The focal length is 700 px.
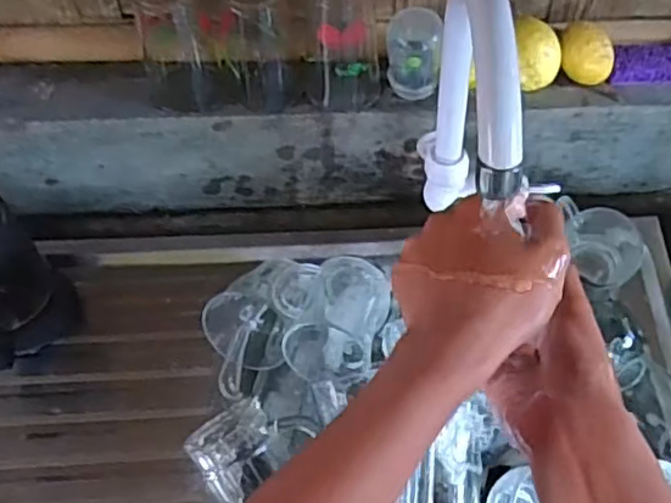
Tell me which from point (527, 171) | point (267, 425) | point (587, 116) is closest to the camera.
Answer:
point (267, 425)

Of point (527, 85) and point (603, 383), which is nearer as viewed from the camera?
point (603, 383)

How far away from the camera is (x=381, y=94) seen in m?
0.628

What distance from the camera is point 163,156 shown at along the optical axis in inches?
25.87

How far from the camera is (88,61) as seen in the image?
0.666 meters

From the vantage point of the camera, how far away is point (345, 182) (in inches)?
27.13

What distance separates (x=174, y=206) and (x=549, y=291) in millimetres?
446

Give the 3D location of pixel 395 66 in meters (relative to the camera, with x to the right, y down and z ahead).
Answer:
(0.053, -0.159, 0.619)

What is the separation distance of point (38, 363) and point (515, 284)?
0.484 m

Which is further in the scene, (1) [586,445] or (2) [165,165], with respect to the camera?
(2) [165,165]

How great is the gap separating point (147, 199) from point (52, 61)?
0.142 meters

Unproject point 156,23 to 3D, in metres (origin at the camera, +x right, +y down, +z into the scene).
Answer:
(-0.137, -0.175, 0.574)

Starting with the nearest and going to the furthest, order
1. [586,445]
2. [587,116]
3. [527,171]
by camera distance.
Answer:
[586,445] < [587,116] < [527,171]

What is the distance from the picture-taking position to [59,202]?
2.297ft

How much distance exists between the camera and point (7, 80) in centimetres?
65.7

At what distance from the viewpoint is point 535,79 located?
0.598 m

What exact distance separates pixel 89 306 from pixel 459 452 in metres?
0.377

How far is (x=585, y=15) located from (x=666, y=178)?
186mm

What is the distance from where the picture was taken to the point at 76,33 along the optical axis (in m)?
0.651

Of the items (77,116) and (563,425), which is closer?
(563,425)

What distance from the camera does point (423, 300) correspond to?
14.98 inches

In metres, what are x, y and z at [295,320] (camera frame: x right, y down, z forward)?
(-0.031, 0.056, 0.561)

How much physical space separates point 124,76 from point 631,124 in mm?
457
